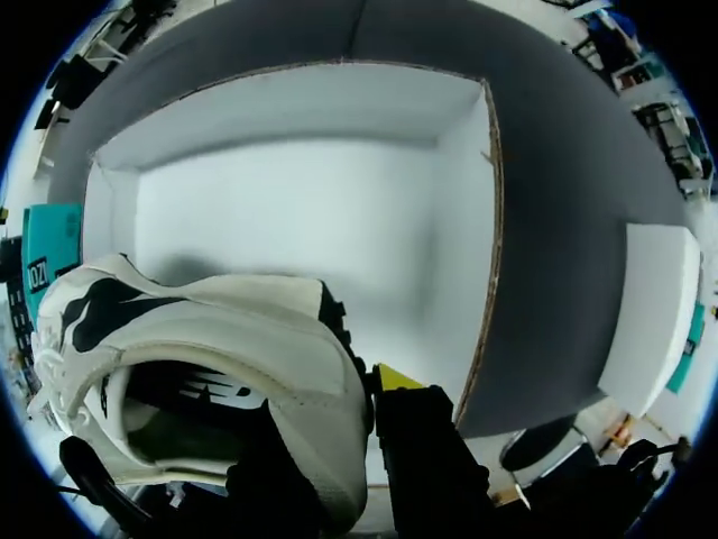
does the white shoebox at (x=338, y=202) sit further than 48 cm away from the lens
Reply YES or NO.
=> NO
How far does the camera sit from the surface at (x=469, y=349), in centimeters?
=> 12.7 cm
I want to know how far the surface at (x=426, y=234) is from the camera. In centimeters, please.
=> 20.3 cm
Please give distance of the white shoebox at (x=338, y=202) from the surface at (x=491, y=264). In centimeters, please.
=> 13.8 cm
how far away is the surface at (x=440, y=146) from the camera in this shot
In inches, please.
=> 7.1 in
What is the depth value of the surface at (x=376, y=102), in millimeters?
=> 127 mm
